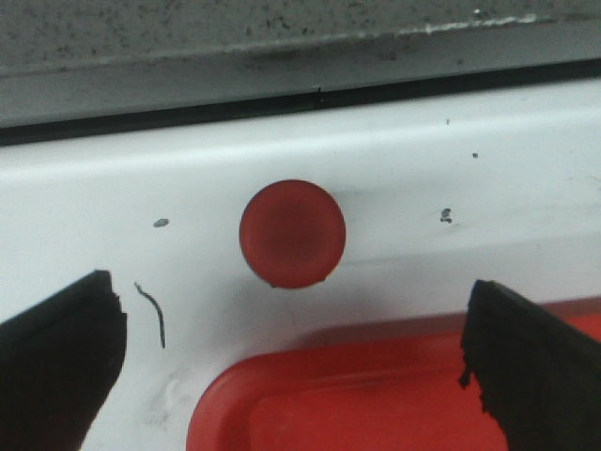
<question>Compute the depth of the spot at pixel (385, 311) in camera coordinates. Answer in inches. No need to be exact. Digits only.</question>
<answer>9</answer>
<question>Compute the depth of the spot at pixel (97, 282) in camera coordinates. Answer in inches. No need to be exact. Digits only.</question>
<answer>3</answer>
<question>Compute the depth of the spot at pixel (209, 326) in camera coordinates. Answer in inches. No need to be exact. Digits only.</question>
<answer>9</answer>
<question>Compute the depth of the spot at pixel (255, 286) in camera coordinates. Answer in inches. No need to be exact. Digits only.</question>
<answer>9</answer>
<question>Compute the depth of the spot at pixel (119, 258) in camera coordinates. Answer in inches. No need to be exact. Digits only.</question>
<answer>9</answer>
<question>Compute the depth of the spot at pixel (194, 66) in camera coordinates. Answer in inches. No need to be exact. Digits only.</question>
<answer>6</answer>
